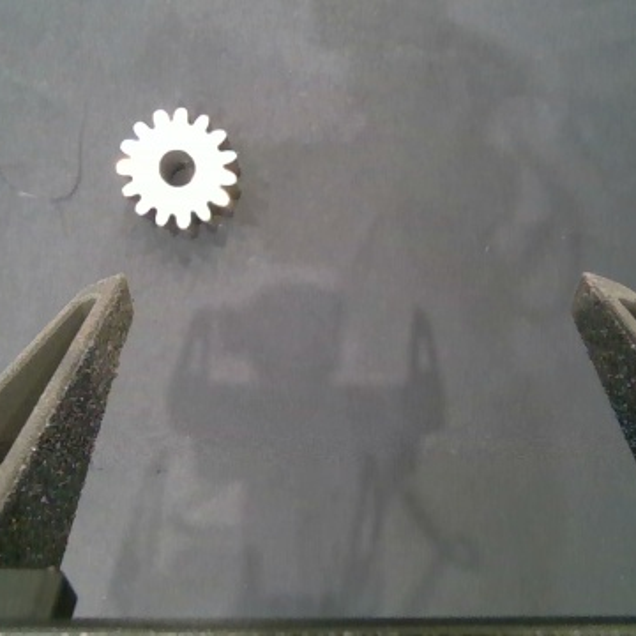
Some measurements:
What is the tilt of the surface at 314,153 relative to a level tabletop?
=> 0 deg.
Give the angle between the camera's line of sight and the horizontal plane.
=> 85 deg.
